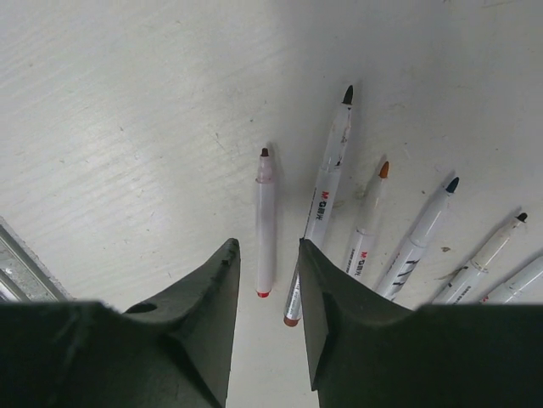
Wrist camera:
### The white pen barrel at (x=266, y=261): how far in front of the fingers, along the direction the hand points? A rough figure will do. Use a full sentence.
The fingertips would draw level with the white pen barrel at (x=266, y=261) after a forward move of 1 cm.

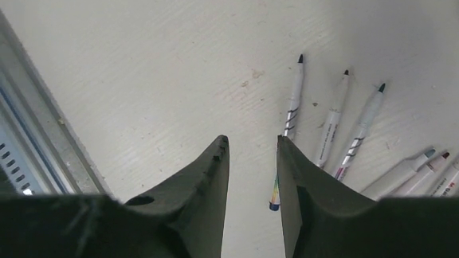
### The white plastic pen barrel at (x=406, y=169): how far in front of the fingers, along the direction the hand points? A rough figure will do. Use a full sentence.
The fingertips would draw level with the white plastic pen barrel at (x=406, y=169) after a forward move of 3 cm.

